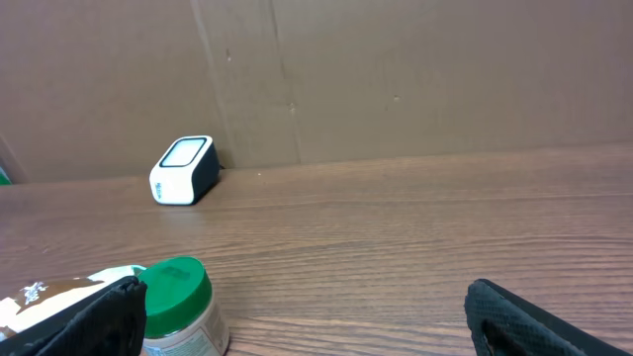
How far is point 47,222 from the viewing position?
59.5cm

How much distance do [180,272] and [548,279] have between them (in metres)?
0.349

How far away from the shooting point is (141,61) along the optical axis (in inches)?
24.77

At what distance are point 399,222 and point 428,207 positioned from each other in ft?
0.184

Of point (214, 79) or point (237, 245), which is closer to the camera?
point (237, 245)

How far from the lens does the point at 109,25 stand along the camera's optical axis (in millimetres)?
607

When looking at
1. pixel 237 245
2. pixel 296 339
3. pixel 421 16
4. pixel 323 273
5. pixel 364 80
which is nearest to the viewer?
pixel 296 339

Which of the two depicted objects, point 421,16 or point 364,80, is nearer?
point 421,16

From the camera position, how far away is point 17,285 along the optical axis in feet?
1.412

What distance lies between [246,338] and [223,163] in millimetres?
459

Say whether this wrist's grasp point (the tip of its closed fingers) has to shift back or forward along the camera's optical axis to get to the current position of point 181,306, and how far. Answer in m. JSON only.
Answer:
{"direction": "forward", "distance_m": 0.148}

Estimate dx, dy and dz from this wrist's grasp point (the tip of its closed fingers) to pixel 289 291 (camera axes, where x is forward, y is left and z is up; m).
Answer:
(0.254, 0.026, -0.090)

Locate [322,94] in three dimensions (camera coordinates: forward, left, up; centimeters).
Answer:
(59.4, -1.7, 15.2)

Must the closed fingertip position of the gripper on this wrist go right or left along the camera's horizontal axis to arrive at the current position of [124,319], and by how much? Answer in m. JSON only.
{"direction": "left", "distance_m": 0.050}

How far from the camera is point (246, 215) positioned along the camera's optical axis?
1.677 feet

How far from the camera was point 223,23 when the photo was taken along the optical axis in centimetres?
56.6

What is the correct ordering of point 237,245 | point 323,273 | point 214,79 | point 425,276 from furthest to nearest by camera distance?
1. point 214,79
2. point 237,245
3. point 323,273
4. point 425,276

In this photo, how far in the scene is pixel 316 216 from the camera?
0.478 m

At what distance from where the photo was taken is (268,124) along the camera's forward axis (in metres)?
0.640

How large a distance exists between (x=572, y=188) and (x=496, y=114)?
175 mm

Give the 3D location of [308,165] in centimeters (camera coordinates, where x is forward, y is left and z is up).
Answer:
(65.3, 1.1, 2.2)

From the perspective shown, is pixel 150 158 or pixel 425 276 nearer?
pixel 425 276

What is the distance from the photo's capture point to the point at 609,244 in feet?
1.127

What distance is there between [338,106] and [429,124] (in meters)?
0.170

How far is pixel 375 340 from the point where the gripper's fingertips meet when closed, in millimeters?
224

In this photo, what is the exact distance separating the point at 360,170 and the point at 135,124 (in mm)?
500

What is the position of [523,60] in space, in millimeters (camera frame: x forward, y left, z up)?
(515, -340, 188)
